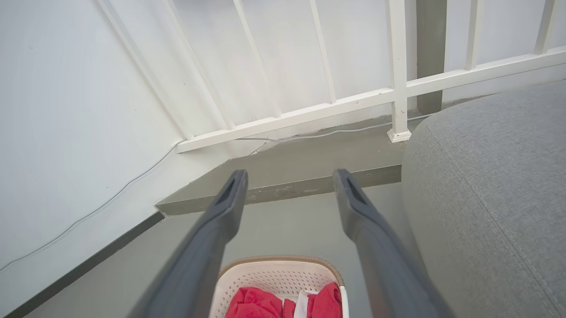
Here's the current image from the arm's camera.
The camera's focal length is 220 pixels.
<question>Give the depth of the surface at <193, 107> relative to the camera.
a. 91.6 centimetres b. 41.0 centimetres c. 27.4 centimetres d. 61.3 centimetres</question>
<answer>a</answer>
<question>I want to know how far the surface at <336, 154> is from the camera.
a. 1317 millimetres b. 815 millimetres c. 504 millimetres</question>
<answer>b</answer>
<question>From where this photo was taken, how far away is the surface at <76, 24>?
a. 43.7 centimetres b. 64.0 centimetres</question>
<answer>b</answer>
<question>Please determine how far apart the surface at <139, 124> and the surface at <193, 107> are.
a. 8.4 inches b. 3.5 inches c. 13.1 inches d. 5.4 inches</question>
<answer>a</answer>
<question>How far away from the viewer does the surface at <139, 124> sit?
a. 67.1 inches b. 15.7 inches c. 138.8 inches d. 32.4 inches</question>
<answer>d</answer>
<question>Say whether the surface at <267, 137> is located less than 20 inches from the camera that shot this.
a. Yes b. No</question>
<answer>b</answer>
